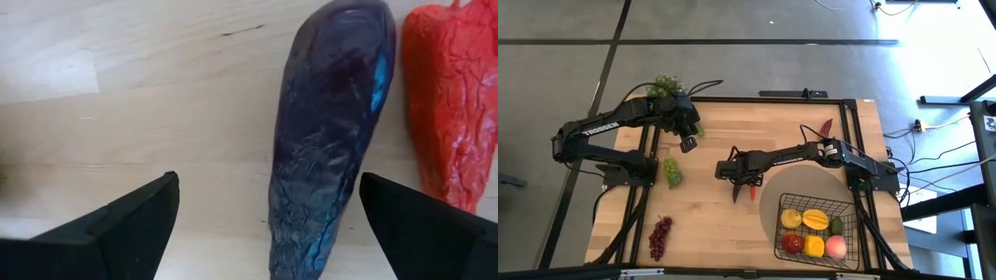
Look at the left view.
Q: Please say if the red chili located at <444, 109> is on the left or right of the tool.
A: right
